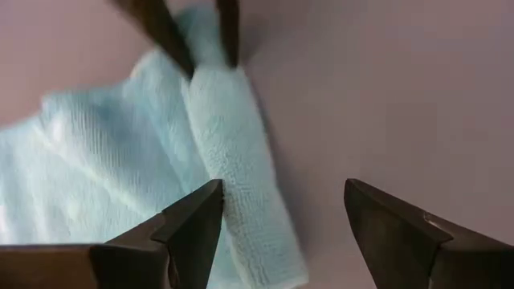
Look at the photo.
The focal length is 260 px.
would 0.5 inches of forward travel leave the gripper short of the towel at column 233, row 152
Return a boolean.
True
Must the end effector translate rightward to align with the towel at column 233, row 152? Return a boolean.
False
